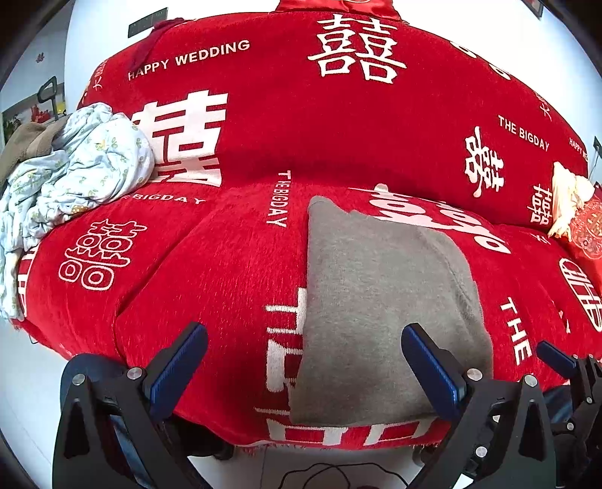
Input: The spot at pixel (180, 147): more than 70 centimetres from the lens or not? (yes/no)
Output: No.
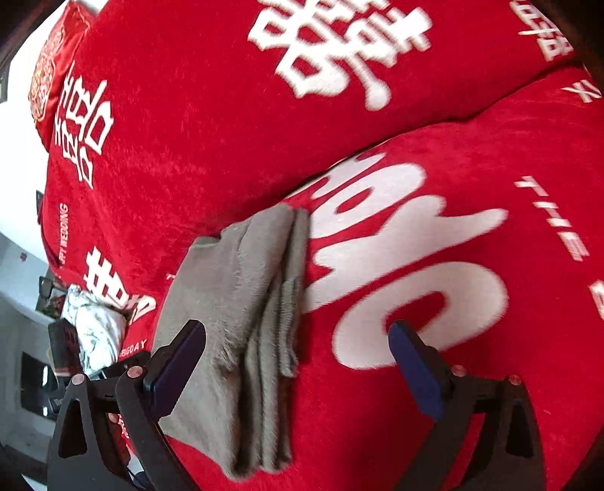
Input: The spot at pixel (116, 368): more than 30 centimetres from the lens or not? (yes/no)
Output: No.
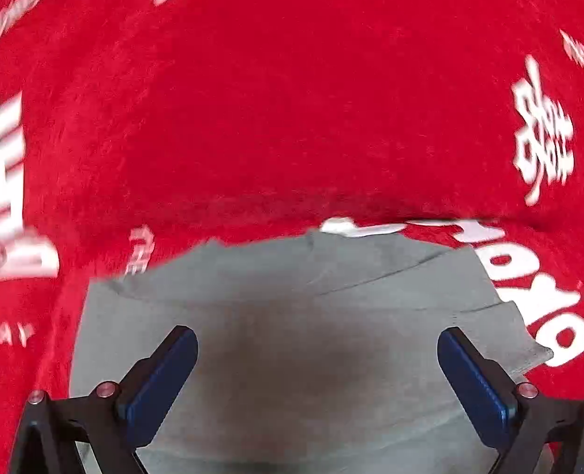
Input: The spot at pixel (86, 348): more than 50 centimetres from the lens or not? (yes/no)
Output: No.
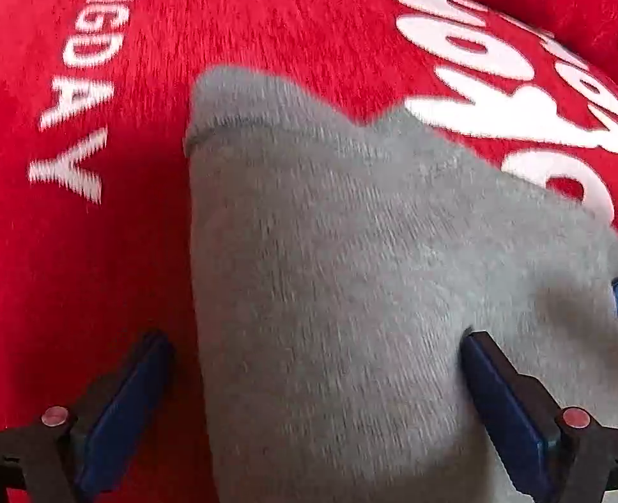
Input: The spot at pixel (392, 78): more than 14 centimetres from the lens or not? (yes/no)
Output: Yes.
